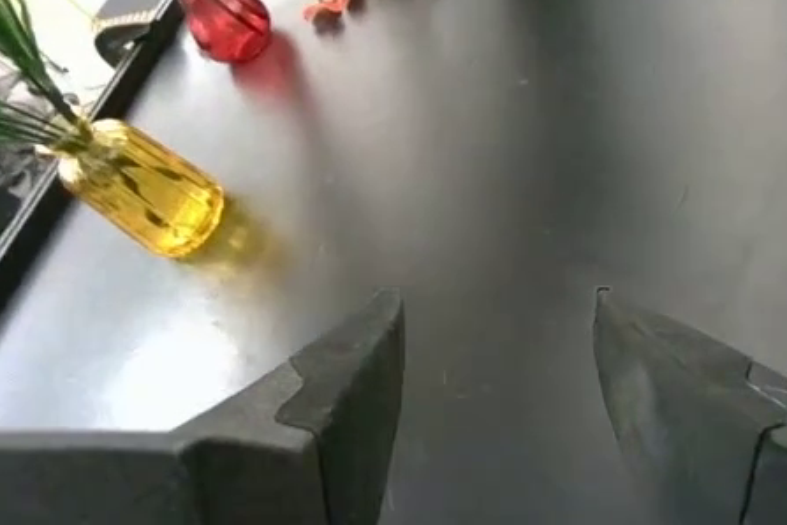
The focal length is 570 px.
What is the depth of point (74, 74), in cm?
284.5
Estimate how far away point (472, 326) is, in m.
0.28
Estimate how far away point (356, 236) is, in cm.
34.4
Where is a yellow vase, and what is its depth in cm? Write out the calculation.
Location: (124, 173)
Opposite edges: (86, 145), (208, 235)
Size in the image = √((208 − 86)² + (235 − 145)²) = 152 px
Actual size ≈ 9.3 cm
Depth = focal length × actual size / size in the image = 570 × 9.3 / 152 = 34.9 cm
